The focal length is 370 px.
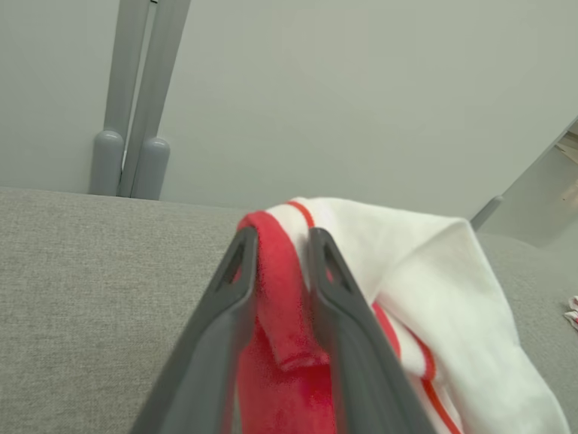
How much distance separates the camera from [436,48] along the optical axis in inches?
24.43

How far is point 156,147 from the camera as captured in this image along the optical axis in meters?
0.551

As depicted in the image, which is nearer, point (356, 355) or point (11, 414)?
point (356, 355)

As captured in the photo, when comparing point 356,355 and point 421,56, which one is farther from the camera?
point 421,56

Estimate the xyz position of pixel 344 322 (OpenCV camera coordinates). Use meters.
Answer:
(0.011, 0.021, 0.072)

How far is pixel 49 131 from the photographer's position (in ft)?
1.593

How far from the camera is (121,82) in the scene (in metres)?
0.477

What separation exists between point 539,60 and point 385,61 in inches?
14.15

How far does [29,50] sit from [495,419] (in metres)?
0.543

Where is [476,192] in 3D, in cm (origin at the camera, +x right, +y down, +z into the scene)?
(49.6, -6.7, 98.8)

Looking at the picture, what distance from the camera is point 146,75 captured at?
484 mm

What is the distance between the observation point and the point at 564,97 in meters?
0.844

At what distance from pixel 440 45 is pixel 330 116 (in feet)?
0.704

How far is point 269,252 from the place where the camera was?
9.4 cm

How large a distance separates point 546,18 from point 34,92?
83.7 cm

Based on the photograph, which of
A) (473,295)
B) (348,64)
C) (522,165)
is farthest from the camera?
(522,165)

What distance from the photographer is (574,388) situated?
0.306 metres

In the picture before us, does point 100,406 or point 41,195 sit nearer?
point 100,406

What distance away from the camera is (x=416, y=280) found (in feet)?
0.328

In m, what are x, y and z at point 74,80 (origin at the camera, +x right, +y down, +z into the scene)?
(-0.277, -0.176, 0.455)

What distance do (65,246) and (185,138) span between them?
387 mm

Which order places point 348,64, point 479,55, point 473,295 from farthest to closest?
point 479,55
point 348,64
point 473,295

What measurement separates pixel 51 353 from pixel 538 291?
1.553 ft
